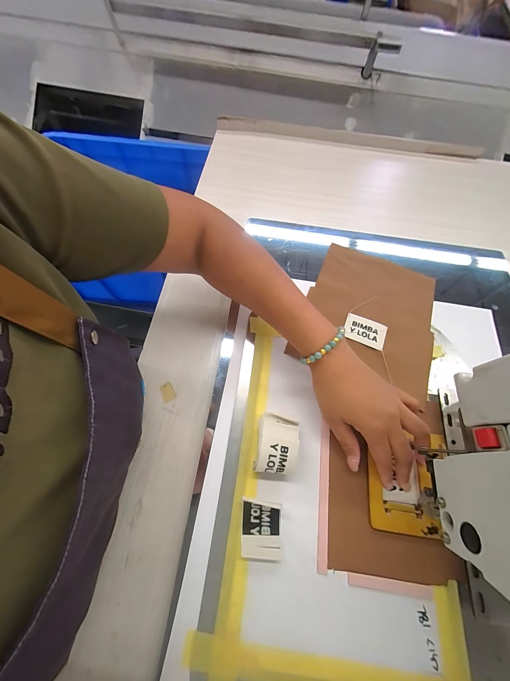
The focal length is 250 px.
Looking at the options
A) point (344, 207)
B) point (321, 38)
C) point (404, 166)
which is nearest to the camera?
point (344, 207)

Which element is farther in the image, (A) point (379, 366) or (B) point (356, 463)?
(A) point (379, 366)

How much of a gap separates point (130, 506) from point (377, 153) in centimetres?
80.8

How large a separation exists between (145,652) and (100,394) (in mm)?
256

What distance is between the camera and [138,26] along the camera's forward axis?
75.6 centimetres

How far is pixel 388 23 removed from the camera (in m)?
1.01

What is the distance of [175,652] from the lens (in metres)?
0.22

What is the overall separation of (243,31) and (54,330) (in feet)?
3.51

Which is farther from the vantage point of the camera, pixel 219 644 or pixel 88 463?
pixel 219 644

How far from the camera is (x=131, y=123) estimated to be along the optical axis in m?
0.88

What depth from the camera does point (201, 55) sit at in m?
0.77

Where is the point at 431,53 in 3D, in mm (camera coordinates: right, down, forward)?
(552, -899, 770)

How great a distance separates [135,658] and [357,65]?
4.316 feet

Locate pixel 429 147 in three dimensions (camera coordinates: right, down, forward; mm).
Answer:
(394, -434, 555)

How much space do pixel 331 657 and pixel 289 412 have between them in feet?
0.72

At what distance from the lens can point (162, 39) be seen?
2.461 feet

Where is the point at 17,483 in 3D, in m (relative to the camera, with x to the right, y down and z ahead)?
(-0.152, 0.092, 0.158)

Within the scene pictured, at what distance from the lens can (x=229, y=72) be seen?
766mm

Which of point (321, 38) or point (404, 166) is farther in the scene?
point (321, 38)

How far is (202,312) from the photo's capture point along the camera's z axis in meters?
0.39

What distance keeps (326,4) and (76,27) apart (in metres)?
0.99

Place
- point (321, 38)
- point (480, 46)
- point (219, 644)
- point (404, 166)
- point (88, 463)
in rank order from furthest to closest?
point (480, 46)
point (321, 38)
point (404, 166)
point (219, 644)
point (88, 463)

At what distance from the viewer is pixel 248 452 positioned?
288mm
